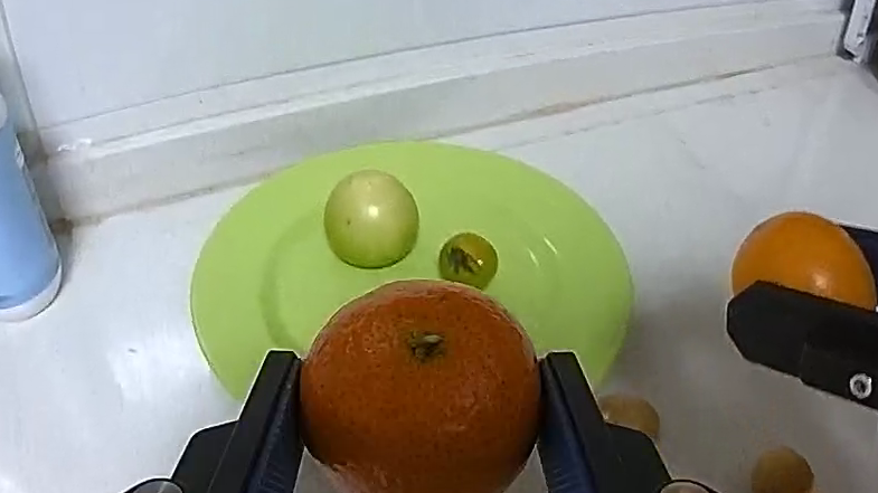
With an aperture of 4 inches, is the gripper wide enough for the pale green round fruit at <368, 219>? -> Yes
Measured from the camera, is the smoother orange at <796, 249> closer or farther than the green plate at <268, 281>? -> closer
which way does the smoother orange at <796, 249> need to move to get to the pale green round fruit at <368, 219>? left or right? -> left
To get the green plate at <268, 281> over to the smoother orange at <796, 249>, would it have to go right or left in the image? -> right
Is the smoother orange at <796, 249> farther from the camera than the pale green round fruit at <368, 219>? Answer farther if so, closer if not. -> closer
